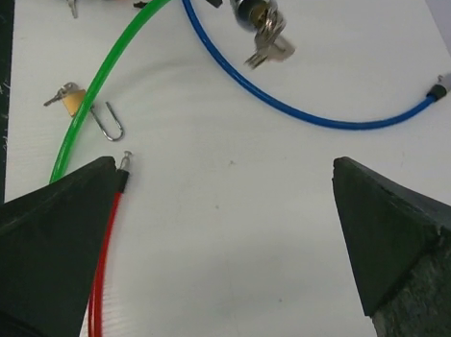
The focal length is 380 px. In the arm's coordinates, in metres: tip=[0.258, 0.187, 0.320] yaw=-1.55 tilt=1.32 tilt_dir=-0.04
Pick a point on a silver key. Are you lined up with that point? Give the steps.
Silver key: at (69, 87)
Where the gripper would land if lowered straight down: (163, 251)
Offset right in the picture ≈ -0.130 m
Offset up in the picture ≈ 0.192 m
Picture right, in the arm's axes = (cos(yaw), sin(yaw)) = (cos(-1.55), sin(-1.55)) = (0.021, -1.000)
Picture up, in the arm's axes = (-sin(yaw), cos(yaw)) = (1.000, 0.021)
Move = offset right × picture right + offset up × picture up = -0.130 × (0.021, -1.000) + 0.192 × (1.000, 0.021) = (0.189, 0.134) m
Goal = tip + move = (0.258, 0.187) + (0.189, 0.134) = (0.447, 0.321) m
Length of the move = √(0.189² + 0.134²) = 0.232 m
Lined up (within 0.02 m)? 0.232 ≥ 0.02, so no
